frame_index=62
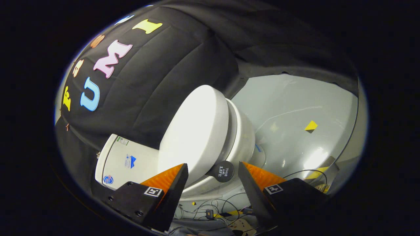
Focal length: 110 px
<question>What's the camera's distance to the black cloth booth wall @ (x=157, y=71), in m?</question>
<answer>0.566</answer>
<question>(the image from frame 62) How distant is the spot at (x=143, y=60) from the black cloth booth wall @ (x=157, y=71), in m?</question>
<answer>0.154</answer>
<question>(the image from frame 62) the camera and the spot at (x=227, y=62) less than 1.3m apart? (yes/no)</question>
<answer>yes</answer>
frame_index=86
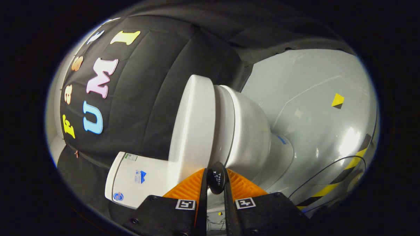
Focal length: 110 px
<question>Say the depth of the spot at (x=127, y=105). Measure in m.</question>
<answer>0.624</answer>
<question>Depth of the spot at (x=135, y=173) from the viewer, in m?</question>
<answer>0.289</answer>
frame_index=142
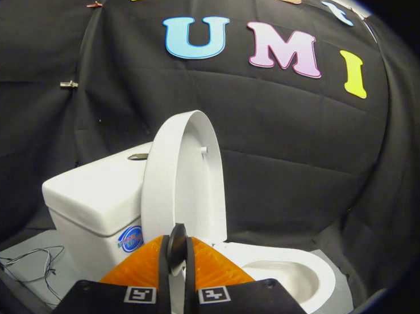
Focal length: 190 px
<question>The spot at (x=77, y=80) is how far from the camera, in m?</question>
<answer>0.668</answer>
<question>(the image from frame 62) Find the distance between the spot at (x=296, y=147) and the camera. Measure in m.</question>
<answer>0.268</answer>
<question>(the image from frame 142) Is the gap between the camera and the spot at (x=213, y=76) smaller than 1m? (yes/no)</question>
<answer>yes</answer>
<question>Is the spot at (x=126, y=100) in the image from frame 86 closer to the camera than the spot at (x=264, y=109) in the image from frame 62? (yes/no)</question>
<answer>no</answer>
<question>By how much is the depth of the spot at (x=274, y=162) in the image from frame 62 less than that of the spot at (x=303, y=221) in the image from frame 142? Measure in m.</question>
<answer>0.497</answer>
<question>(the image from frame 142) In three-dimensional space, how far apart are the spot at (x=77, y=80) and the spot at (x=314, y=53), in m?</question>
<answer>1.117</answer>
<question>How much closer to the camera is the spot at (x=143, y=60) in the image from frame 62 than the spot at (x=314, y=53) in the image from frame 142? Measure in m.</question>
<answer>0.129</answer>
